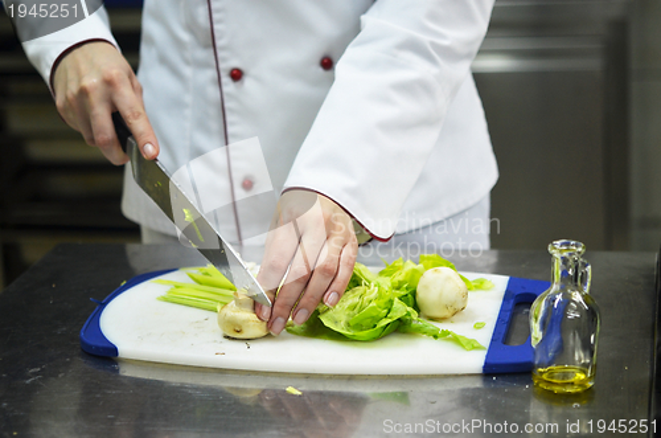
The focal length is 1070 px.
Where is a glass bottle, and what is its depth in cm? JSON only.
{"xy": [565, 324], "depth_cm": 92.0}
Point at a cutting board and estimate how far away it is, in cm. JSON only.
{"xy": [303, 353], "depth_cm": 99.9}
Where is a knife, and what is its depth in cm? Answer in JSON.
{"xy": [187, 215], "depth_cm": 107.7}
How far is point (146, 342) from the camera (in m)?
1.03
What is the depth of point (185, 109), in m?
1.29
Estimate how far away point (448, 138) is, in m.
1.29
